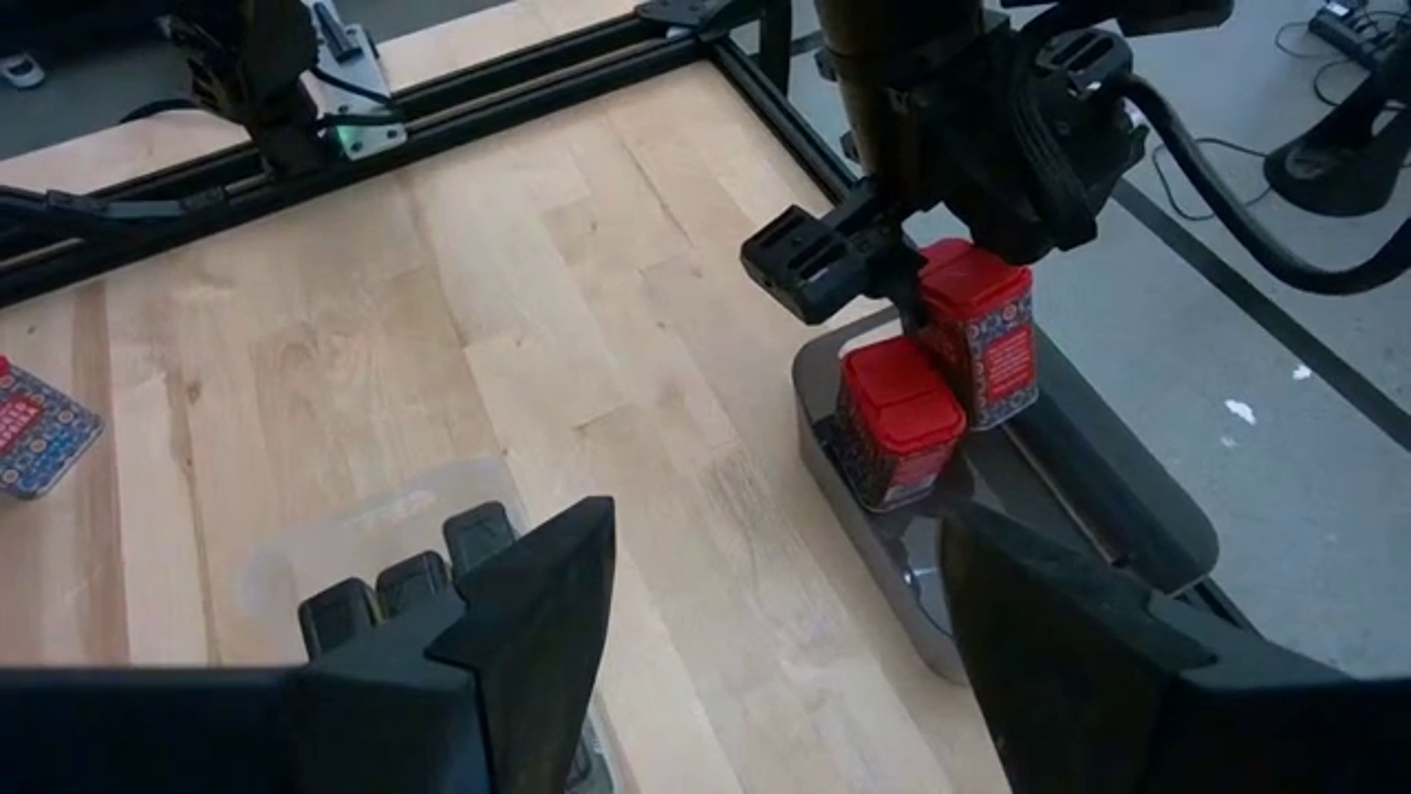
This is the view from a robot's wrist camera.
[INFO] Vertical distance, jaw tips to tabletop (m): 0.305
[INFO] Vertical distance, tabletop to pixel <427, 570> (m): 0.086
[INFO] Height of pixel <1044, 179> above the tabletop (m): 0.229
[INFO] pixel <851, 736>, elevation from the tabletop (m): 0.000
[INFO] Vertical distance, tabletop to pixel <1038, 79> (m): 0.243
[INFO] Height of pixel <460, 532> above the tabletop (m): 0.086
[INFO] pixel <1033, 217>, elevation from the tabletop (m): 0.215
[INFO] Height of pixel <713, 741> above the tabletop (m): 0.000
